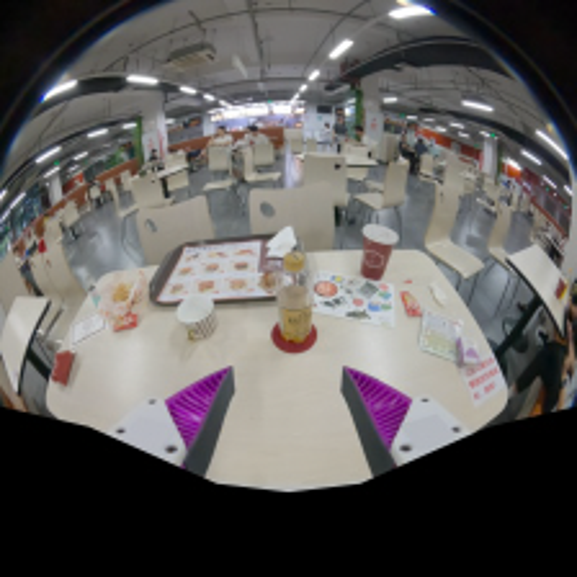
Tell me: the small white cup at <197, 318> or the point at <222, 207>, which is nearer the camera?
The small white cup at <197, 318> is nearer the lens.
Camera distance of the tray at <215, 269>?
The camera is 60.0 cm from the tray at <215, 269>.
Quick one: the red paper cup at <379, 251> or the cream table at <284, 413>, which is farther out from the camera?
The red paper cup, it's more distant.
